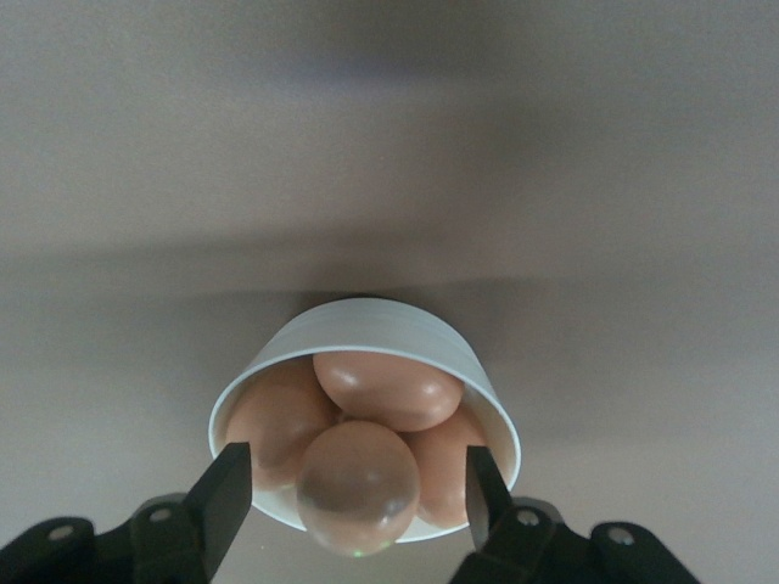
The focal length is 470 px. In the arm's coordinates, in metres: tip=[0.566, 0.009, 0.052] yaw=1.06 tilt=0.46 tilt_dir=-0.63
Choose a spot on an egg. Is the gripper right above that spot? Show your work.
Egg: pixel (359, 484)
Spot straight below the gripper: (361, 465)
Gap right in the picture: about 0.001 m
Gap up in the picture: about 0.010 m (measured parallel to the ground, though from here the point appears below the landing spot)
Picture right, in the arm's axes = (cos(yaw), sin(yaw)) = (cos(1.06), sin(1.06)) = (0.489, 0.872)
Picture up, in the arm's axes = (-sin(yaw), cos(yaw)) = (-0.872, 0.489)
Move = gap right * picture right + gap up * picture up = 0.001 * (0.489, 0.872) + 0.010 * (-0.872, 0.489) = (-0.008, 0.006) m
Target = tip + move = (0.566, 0.009) + (-0.008, 0.006) = (0.558, 0.015) m
Distance to move = sqrt((-0.008)^2 + 0.006^2) = 0.010 m
Lined up (within 0.02 m)? 0.010 < 0.02, so yes
